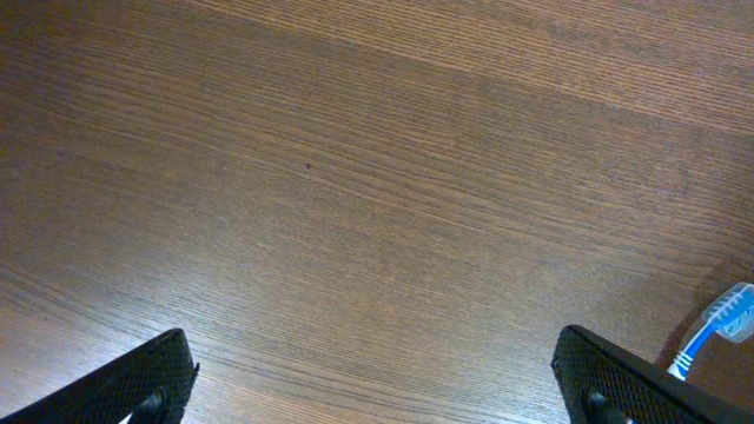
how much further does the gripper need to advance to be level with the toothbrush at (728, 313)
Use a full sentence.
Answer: Only counting the approach direction, the toothbrush at (728, 313) is forward of the fingertip plane by 0.125 m.
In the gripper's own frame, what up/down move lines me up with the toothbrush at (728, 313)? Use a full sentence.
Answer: The TCP, moving up or down in the gripper's frame to center on the toothbrush at (728, 313), needs to go 0.098 m down.
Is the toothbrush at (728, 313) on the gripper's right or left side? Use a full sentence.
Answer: With the gripper as reference, the toothbrush at (728, 313) sits to the right.
